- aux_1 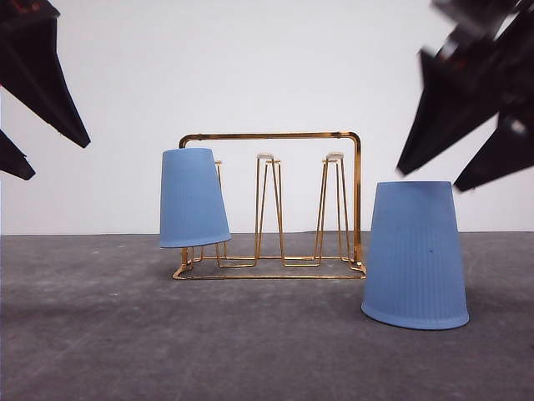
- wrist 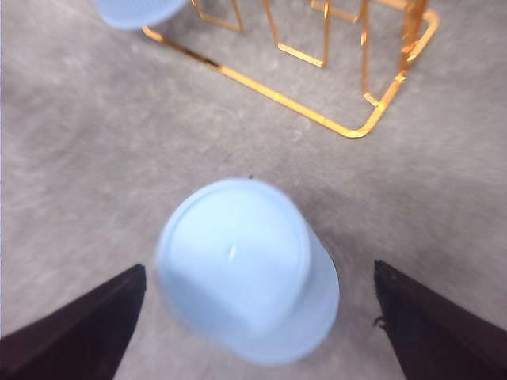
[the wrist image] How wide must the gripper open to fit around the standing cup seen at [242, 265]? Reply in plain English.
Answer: Around 5.5 centimetres, I'd say.
